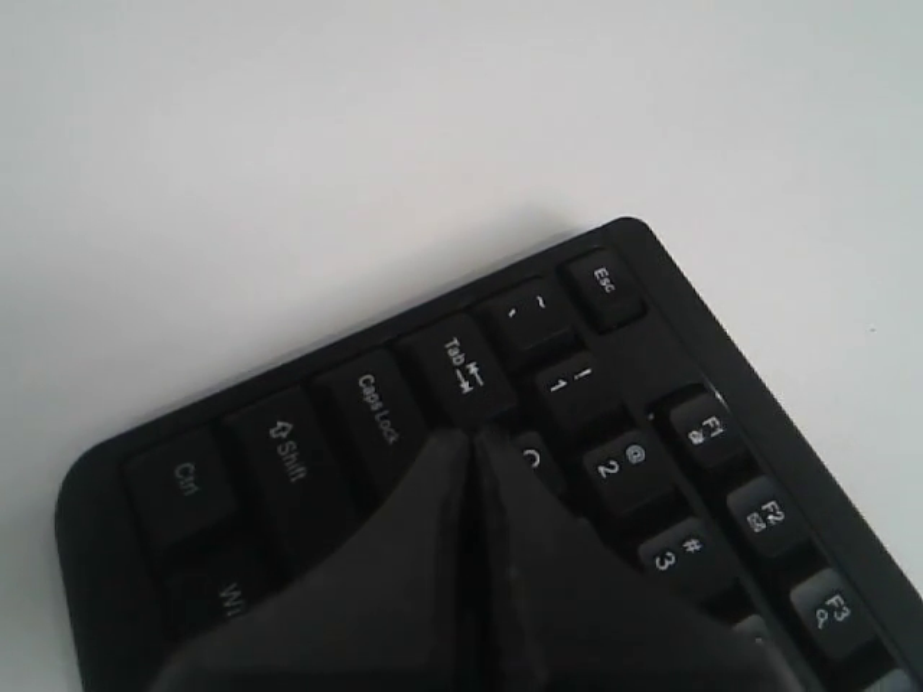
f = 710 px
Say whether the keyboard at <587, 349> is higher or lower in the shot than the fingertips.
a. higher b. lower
a
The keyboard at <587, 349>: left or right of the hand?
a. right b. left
a
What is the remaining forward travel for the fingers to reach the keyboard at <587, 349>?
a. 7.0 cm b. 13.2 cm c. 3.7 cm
c
